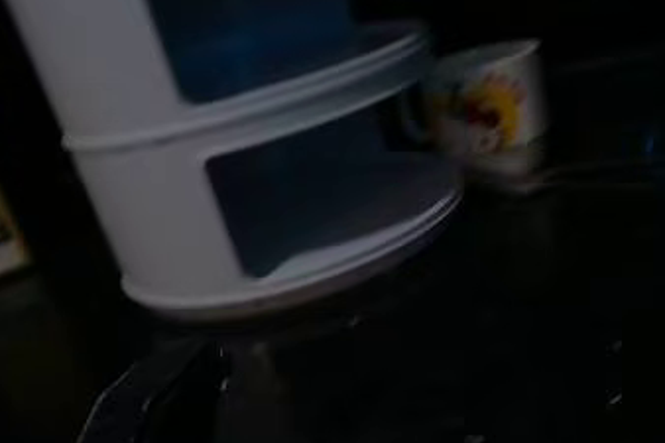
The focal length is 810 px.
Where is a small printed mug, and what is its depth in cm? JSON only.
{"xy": [486, 105], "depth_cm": 52.9}
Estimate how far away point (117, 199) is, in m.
0.454
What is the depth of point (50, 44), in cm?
42.1
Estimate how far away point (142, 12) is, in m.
0.384
